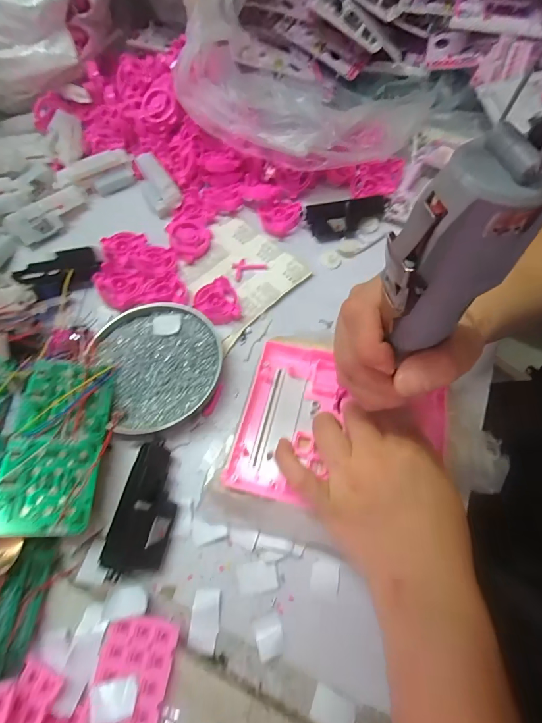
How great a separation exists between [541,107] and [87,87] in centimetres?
61.4

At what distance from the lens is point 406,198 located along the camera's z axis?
1.481 feet

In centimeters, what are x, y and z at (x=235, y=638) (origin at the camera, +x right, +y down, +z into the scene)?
(-2.6, 20.4, 28.1)

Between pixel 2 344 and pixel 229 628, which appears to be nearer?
pixel 229 628

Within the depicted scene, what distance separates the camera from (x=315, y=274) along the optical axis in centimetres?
42.9

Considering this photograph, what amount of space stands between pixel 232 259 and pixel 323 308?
0.127 m

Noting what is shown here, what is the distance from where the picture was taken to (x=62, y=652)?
26.7 centimetres

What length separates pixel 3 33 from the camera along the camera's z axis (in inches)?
18.28

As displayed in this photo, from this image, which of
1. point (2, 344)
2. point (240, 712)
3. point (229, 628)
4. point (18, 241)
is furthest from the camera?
point (18, 241)

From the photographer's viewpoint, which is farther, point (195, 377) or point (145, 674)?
point (195, 377)

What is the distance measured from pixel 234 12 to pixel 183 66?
0.101m

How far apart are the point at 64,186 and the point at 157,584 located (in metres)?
0.468

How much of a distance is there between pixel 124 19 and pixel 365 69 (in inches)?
16.84

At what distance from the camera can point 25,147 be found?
0.486 m

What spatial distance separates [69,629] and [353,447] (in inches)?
9.74

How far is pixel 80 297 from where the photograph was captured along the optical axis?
1.388ft

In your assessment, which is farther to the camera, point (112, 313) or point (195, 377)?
point (112, 313)

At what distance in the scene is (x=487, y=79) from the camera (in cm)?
48.8

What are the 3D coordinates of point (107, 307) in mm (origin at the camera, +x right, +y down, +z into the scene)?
(-185, -62, 417)

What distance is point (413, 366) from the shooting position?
0.618ft

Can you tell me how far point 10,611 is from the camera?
262mm

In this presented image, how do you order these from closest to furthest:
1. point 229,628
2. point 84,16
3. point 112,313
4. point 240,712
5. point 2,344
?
point 240,712 → point 229,628 → point 2,344 → point 112,313 → point 84,16

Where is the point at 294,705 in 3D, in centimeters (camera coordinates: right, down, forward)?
(1.6, 23.5, 26.2)
